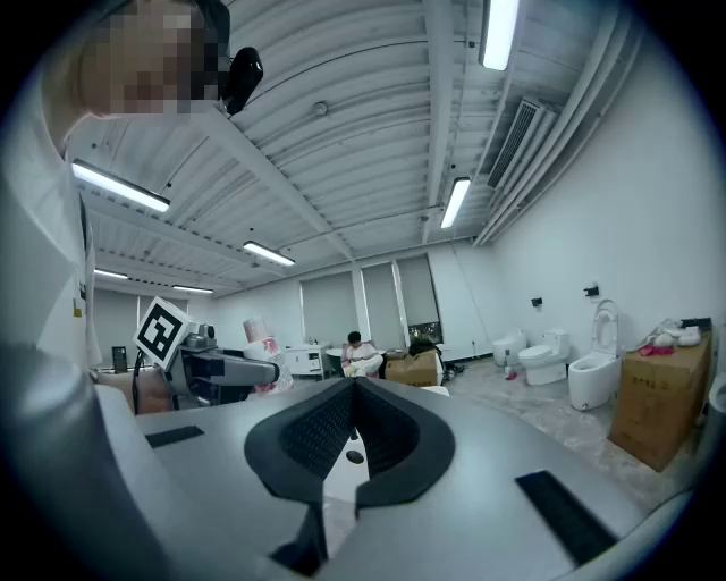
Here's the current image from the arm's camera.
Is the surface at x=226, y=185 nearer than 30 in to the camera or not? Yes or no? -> no
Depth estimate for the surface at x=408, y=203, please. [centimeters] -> 240.2 cm
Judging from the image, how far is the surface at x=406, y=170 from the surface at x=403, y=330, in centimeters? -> 298.6 cm
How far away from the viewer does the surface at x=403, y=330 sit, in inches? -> 143.0 in
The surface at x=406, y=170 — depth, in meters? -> 1.745 m
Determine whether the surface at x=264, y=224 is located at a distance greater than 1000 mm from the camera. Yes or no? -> yes
